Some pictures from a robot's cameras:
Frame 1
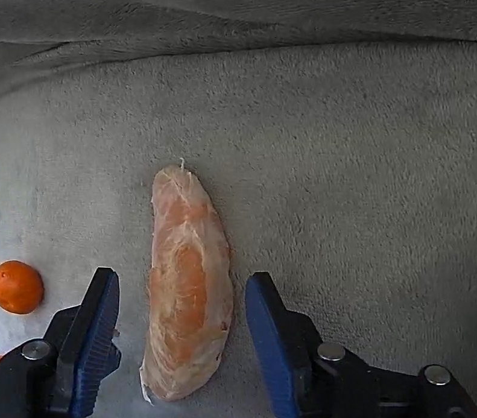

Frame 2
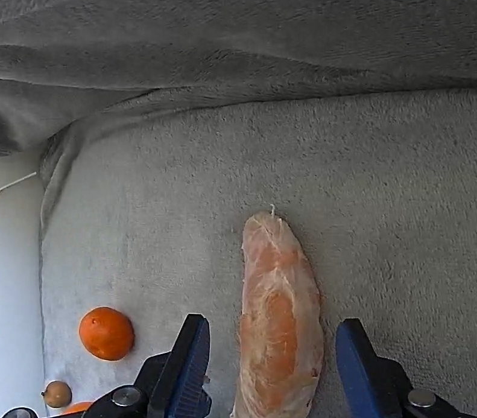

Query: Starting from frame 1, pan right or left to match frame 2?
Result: left
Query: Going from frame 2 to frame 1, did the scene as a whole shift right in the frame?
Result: no
